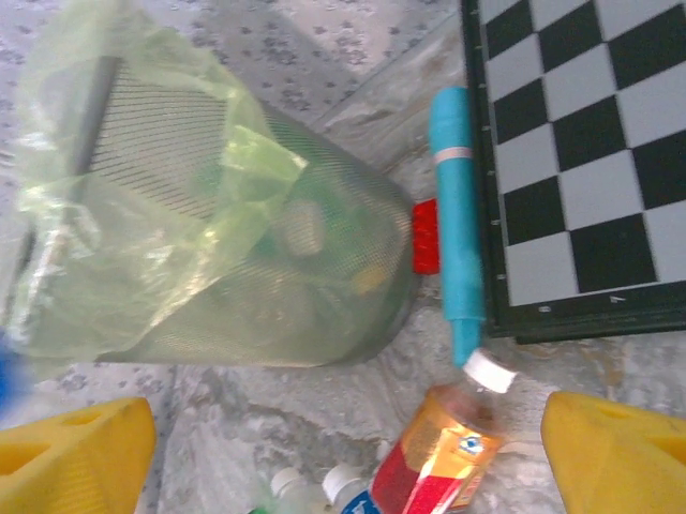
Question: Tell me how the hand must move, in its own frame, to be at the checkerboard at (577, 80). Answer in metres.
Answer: right by 0.152 metres, up by 0.061 metres and forward by 0.224 metres

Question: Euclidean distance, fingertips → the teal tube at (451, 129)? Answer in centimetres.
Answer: 30.2 centimetres

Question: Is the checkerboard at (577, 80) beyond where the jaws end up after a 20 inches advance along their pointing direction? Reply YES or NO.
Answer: NO

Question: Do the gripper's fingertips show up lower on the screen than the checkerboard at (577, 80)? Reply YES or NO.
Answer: YES

